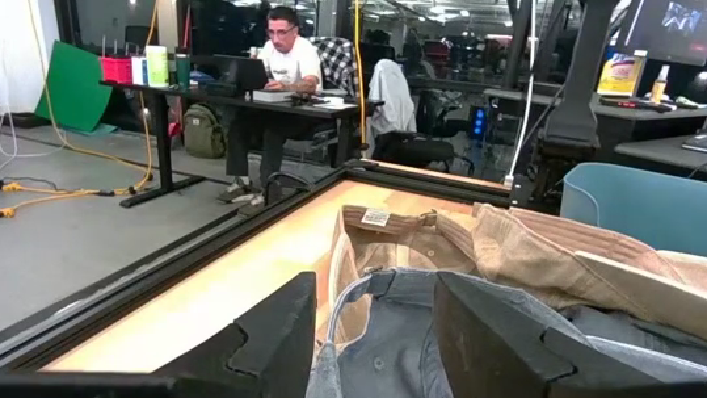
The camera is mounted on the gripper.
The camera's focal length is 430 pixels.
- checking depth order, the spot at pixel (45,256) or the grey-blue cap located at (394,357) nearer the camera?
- the grey-blue cap located at (394,357)
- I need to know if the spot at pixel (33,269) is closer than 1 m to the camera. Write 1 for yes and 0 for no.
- 0
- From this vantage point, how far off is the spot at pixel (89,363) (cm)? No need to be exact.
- 31 cm
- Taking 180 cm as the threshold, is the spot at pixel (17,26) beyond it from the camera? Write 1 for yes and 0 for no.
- 1
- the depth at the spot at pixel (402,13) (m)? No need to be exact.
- 3.79 m
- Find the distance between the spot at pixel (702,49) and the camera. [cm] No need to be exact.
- 141 cm
